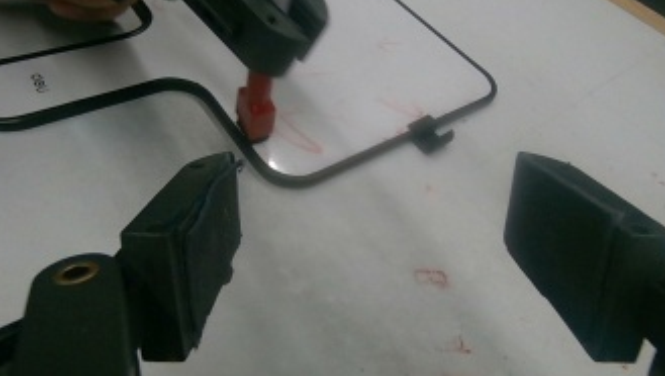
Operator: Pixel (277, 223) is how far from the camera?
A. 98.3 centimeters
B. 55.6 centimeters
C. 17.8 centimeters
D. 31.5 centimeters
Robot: C
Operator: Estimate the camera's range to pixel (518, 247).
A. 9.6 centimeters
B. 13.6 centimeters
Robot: A
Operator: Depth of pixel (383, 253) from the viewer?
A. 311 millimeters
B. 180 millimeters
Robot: B
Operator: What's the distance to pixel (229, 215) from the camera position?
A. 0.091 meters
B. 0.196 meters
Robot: A
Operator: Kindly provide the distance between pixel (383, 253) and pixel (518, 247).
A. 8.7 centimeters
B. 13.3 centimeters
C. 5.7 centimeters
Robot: A
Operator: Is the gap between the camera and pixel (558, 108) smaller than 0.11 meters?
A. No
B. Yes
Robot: A
